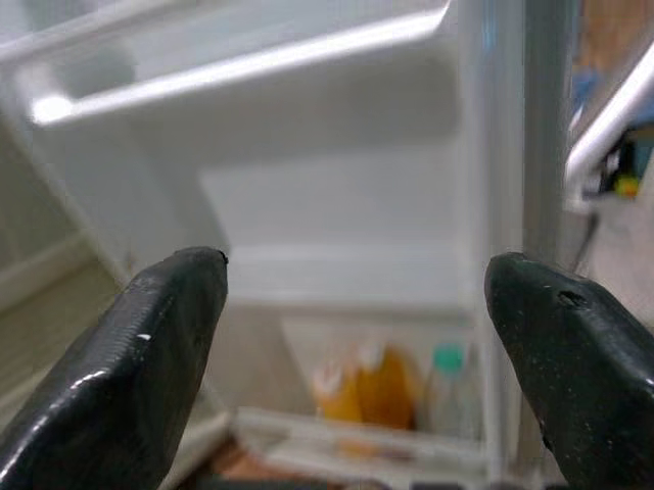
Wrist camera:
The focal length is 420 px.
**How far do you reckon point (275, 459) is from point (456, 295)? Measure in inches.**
16.4 inches

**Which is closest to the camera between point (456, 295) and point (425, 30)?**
point (425, 30)

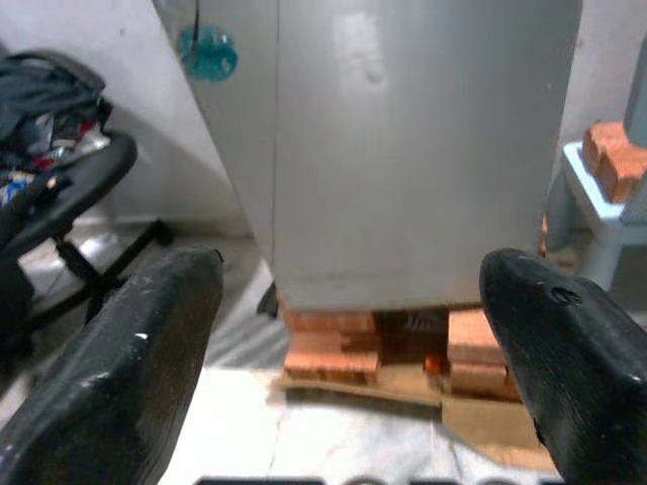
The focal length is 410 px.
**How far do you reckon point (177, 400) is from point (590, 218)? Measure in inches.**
33.6 inches

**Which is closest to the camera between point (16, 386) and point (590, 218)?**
point (590, 218)

